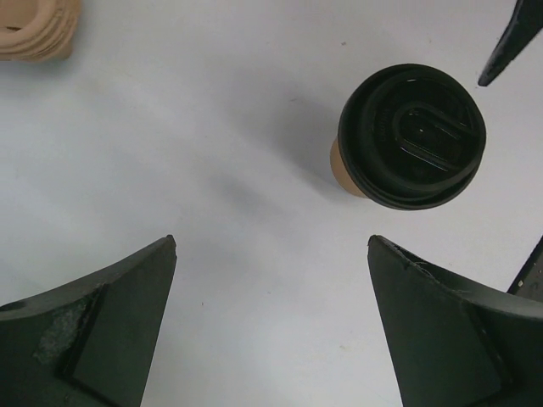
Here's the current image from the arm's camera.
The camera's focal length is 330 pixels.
**Question:** If you read the photo like a line of Hebrew text, does the lid come after or before the middle?
**Answer:** before

**Question:** Which way, rightward or leftward in the camera's view, must the tan pulp cup carrier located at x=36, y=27 be slid to knock into the lid?
**Answer:** rightward

**Question:** Scanning this photo from bottom to top, which do you reach first, the lid or the tan pulp cup carrier?
**Answer:** the lid

**Question:** If the gripper needs to reach the tan pulp cup carrier, does it go right or left from the camera's viewpoint?
**Answer:** left

